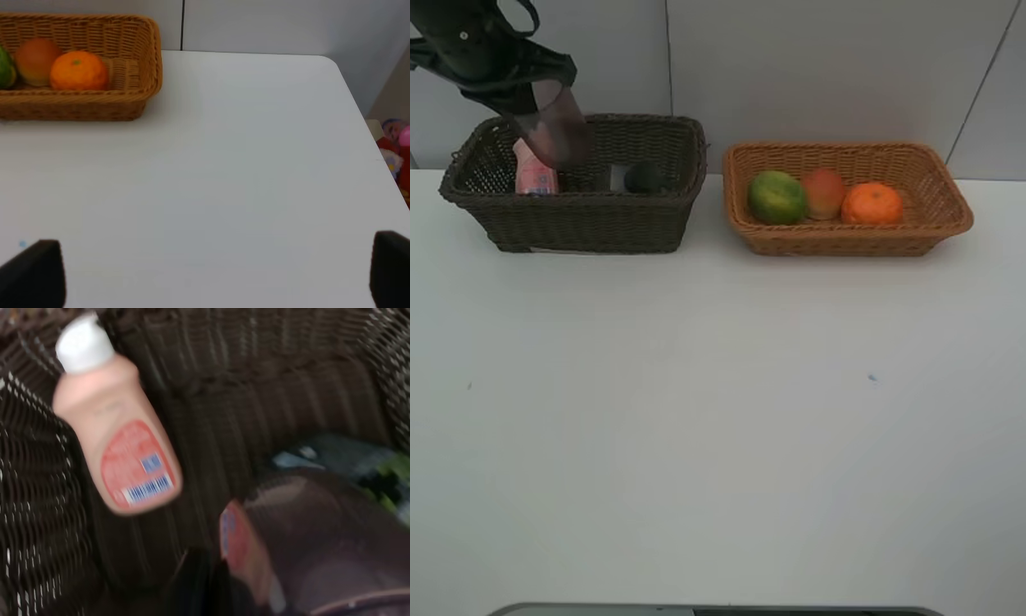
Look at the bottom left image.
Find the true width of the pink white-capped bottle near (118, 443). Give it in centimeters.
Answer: 4.4 centimeters
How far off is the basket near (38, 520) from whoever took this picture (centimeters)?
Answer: 22.3 centimeters
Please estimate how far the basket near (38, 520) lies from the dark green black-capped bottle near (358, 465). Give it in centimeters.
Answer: 18.6 centimeters
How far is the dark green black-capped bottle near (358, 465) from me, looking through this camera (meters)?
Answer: 0.226 meters
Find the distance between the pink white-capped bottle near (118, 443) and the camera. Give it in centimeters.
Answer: 22.1 centimeters
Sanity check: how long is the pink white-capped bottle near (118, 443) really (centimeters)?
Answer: 11.4 centimeters
